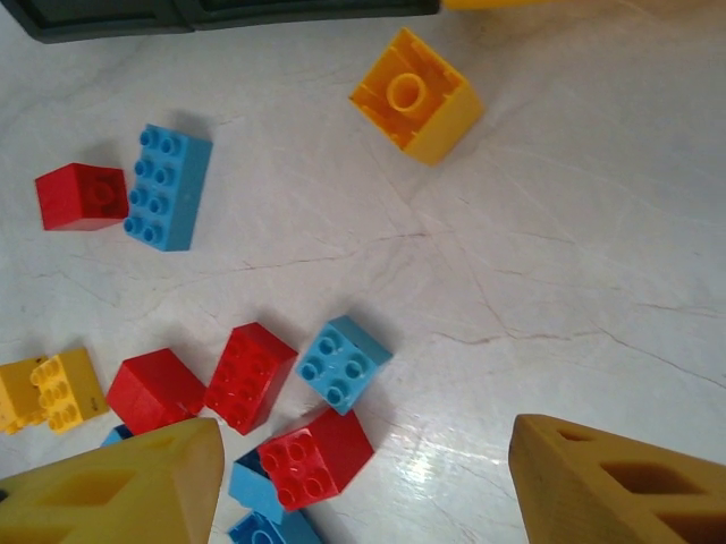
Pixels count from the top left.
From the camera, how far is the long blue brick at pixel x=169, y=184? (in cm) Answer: 23.4 centimeters
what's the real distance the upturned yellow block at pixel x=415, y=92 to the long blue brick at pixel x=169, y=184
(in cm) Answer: 14.2 centimeters
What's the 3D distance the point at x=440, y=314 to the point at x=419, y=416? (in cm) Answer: 5.0 centimeters
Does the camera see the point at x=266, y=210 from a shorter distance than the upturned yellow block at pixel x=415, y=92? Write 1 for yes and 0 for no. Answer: 0
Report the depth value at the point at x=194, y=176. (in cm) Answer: 24.2 centimeters
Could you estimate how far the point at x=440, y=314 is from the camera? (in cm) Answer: 20.0 centimeters
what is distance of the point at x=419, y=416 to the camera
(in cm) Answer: 20.8 centimeters
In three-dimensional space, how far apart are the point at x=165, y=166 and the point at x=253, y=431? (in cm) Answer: 15.3 centimeters
